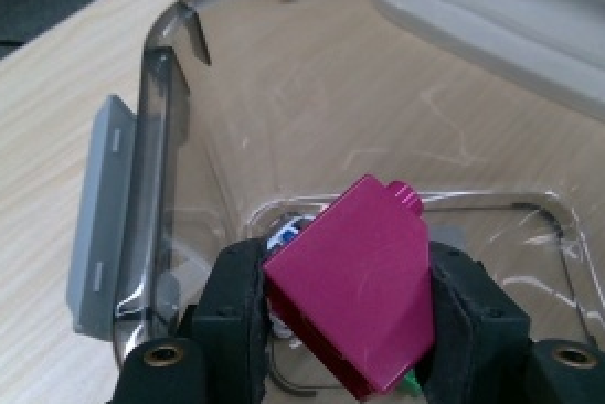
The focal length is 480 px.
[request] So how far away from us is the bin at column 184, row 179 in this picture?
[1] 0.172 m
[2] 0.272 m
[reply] [1]
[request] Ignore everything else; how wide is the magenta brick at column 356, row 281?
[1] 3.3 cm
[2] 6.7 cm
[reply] [1]
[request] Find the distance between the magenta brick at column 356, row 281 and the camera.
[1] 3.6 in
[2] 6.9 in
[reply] [1]
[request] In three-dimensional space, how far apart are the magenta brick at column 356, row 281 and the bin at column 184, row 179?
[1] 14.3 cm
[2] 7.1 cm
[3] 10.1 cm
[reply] [3]
